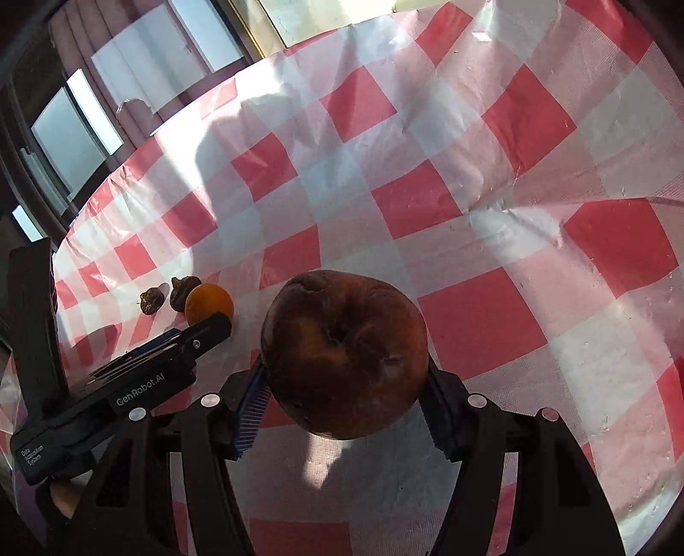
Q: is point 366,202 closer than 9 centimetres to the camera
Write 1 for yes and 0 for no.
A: 0
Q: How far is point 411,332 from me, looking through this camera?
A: 8.1 centimetres
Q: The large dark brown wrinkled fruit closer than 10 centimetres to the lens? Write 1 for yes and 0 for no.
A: 1
